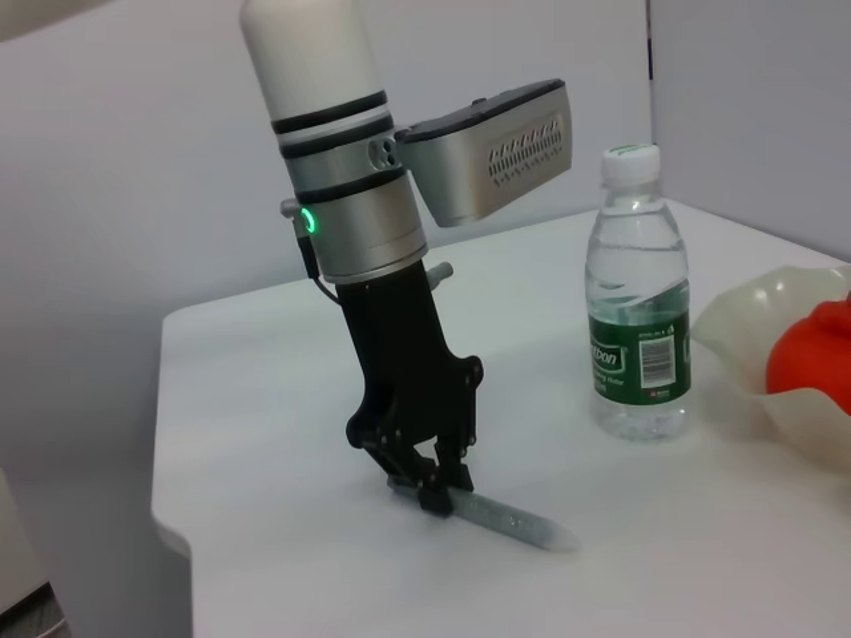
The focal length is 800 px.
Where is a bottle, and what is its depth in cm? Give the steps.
Location: (638, 320)
Edge pixels: (634, 145), (641, 439)
Span in pixels = sqrt((641 - 634)^2 + (439 - 145)^2) = 294 px
Physical span ≈ 17.7 cm
Depth = focal length * physical span / span in pixels = 800 * 17.7 / 294 = 48.2 cm
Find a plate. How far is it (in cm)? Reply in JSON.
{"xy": [765, 351], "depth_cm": 53.3}
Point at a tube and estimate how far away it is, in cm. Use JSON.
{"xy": [512, 523], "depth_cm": 43.4}
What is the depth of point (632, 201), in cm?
45.3
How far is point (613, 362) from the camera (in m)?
0.482
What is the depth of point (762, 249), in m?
0.764
